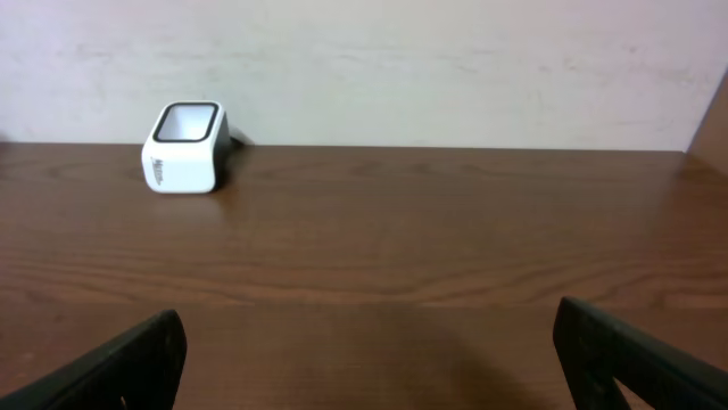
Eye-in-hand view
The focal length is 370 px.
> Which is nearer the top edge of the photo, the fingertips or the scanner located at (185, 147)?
the scanner located at (185, 147)
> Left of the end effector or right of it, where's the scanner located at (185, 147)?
left
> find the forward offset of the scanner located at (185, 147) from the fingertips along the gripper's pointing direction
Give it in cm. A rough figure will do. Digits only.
36
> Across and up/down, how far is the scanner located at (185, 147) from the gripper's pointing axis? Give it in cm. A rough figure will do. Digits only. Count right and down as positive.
(-21, 5)
